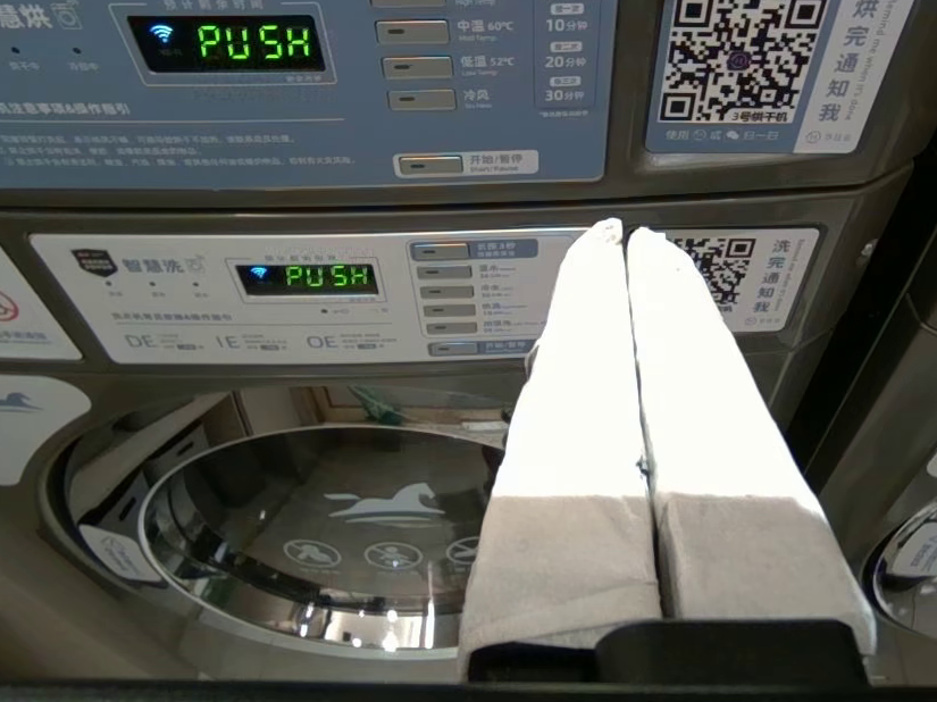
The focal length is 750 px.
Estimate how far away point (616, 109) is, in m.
0.319
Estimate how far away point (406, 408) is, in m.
0.496
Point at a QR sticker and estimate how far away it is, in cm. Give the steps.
Position in the image: (744, 33)
Opposite edges: (665, 56), (811, 59)
Apparent span = √((811 − 665)² + (59 − 56)²) = 146 px
Actual span ≈ 6.1 cm
Depth = focal length × actual span ÷ apparent span = 750 × 6.1 ÷ 146 = 31.3 cm
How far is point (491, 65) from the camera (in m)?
0.296
